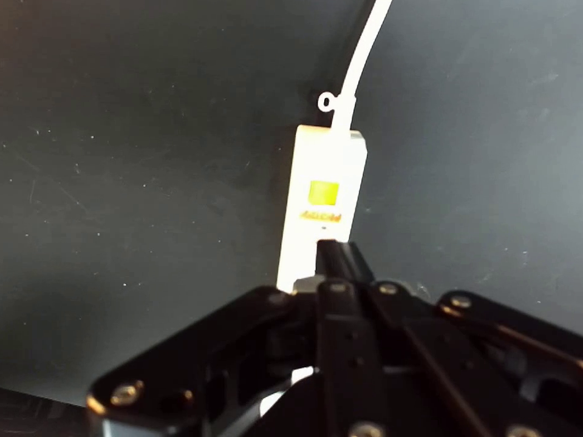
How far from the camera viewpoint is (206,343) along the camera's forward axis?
9.9 centimetres

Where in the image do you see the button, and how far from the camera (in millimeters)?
[324, 193], 336 millimeters

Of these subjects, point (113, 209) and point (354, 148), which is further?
point (113, 209)

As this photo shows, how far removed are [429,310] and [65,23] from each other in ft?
1.04

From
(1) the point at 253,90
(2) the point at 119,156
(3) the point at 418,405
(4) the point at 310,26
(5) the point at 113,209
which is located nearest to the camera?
(3) the point at 418,405

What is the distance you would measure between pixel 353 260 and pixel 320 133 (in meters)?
0.20

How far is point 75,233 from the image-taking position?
39.8 cm

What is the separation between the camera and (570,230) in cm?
38.8

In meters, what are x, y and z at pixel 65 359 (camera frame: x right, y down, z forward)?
(-0.255, 0.158, 0.483)

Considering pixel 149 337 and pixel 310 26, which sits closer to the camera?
pixel 310 26

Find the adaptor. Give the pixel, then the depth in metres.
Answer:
[301, 243], 0.357 metres

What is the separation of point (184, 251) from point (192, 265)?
17 millimetres

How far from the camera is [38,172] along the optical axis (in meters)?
0.37

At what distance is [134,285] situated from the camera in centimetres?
42.7

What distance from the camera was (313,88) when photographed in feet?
1.08

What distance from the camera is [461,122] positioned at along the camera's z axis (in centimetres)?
34.2

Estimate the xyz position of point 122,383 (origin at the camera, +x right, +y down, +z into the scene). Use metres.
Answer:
(-0.033, 0.032, 0.085)

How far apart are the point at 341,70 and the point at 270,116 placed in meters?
0.06

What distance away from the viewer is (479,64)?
1.053ft
